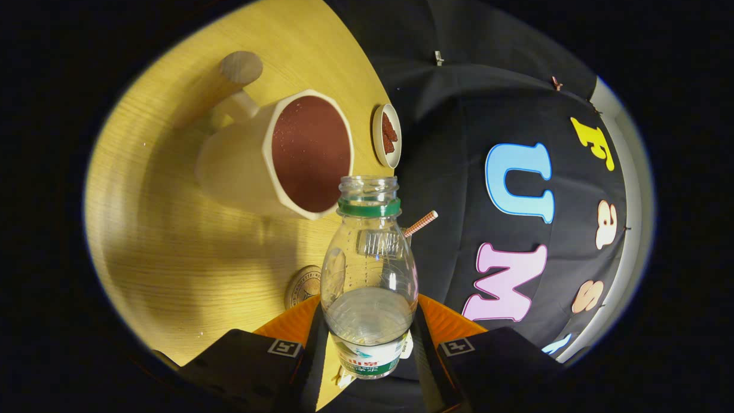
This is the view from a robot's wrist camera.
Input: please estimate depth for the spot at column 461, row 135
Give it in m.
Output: 0.642 m
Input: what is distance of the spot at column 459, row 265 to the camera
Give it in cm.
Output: 56.7 cm
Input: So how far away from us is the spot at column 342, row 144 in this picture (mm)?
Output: 125 mm
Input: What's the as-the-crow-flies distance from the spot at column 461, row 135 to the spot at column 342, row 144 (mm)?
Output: 690 mm
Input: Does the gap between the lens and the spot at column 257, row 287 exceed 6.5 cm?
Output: yes
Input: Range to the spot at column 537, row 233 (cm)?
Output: 48.4 cm
